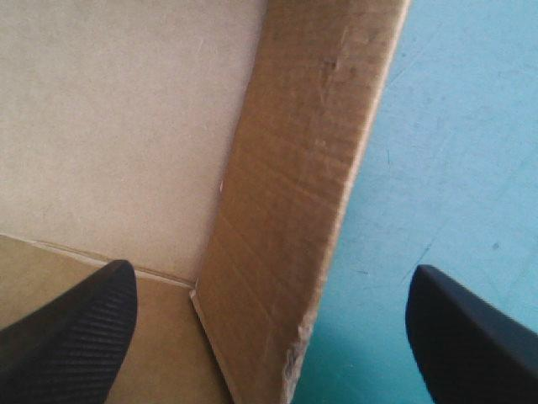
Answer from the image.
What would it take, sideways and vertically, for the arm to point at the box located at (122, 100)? left 8.1cm, up 3.5cm
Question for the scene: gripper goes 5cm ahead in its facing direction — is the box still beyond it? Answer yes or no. yes
